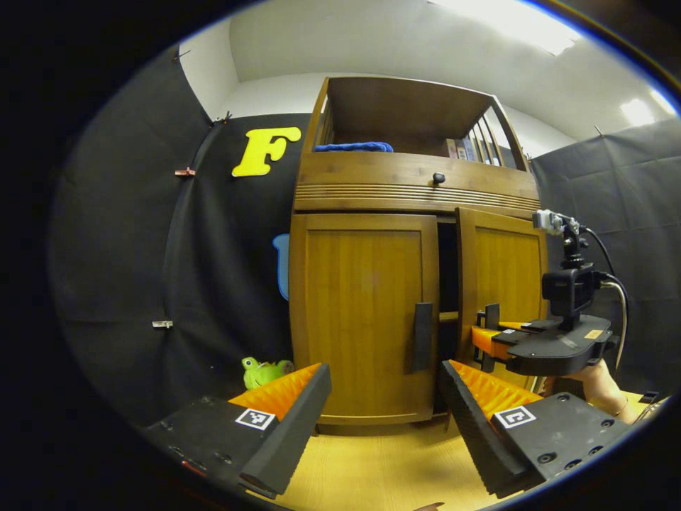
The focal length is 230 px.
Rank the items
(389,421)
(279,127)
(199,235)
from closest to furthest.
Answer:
(389,421) → (199,235) → (279,127)

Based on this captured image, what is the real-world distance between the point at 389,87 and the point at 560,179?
3.708ft

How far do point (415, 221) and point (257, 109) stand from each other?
123.9 cm

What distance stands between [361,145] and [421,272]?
14.17 inches

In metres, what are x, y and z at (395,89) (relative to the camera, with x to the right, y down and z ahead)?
(0.149, -0.646, 0.559)

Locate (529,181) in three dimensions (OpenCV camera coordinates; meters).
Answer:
(0.449, -0.215, 0.383)

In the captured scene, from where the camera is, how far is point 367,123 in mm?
775

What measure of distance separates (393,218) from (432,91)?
0.61 meters

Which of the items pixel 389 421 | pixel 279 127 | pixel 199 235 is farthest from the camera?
pixel 279 127

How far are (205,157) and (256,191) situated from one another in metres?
0.41

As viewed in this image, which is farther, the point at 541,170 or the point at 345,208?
the point at 541,170

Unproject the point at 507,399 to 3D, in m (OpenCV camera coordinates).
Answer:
(0.077, 0.082, 0.066)

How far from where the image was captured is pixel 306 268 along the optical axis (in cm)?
41.1

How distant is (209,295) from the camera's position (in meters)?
0.81

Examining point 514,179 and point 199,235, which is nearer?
point 514,179

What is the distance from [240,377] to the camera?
0.78 metres

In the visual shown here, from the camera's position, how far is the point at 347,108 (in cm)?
69.3

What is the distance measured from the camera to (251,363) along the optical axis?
502 millimetres

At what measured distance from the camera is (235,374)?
2.560 ft

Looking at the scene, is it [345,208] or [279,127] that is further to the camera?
[279,127]

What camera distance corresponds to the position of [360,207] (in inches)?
16.30

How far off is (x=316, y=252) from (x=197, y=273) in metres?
0.69

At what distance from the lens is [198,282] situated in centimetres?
80.9
